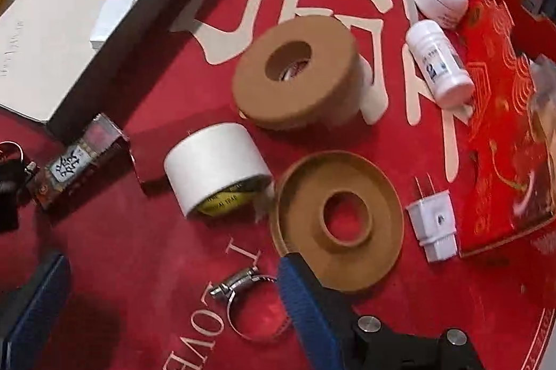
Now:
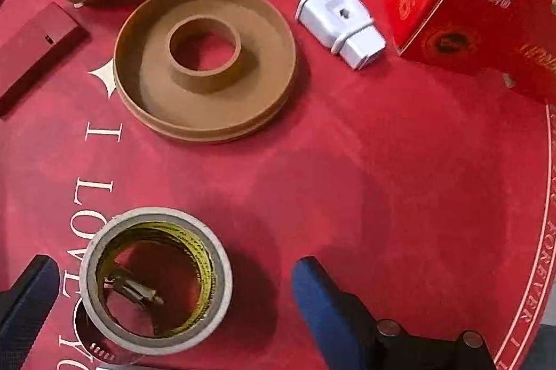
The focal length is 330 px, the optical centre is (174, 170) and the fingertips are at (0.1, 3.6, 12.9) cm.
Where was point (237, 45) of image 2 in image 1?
[368, 227]
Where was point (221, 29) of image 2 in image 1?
[360, 206]
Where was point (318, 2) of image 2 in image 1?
[428, 206]
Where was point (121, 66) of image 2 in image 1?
[281, 207]
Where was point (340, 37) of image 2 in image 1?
[431, 239]
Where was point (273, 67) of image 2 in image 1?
[380, 248]
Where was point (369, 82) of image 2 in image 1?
[433, 275]
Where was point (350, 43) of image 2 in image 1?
[436, 246]
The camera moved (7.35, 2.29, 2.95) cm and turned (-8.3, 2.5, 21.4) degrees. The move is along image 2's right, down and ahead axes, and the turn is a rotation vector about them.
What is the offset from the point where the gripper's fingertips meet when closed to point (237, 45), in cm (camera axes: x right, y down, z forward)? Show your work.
Match in image 1: (368, 227)
Lens distortion: too large to triangulate
Estimated depth ≈ 13.3 cm
Right of the camera ≈ 2.7 cm
Down from the camera ≈ -5.4 cm
From the fingertips = (right, down, depth) - fingertips = (2.7, -5.4, 13.3) - (0.1, 3.6, 12.9) = (2.6, -9.0, 0.4) cm
Between the fingers? no
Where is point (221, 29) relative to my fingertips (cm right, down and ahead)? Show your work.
Match in image 1: (360, 206)
Lens distortion: too large to triangulate
Estimated depth ≈ 14.5 cm
Right of the camera ≈ 2.2 cm
Down from the camera ≈ -6.7 cm
From the fingertips = (right, down, depth) - fingertips = (2.2, -6.7, 14.5) - (0.1, 3.6, 12.9) = (2.1, -10.3, 1.6) cm
Between the fingers? no
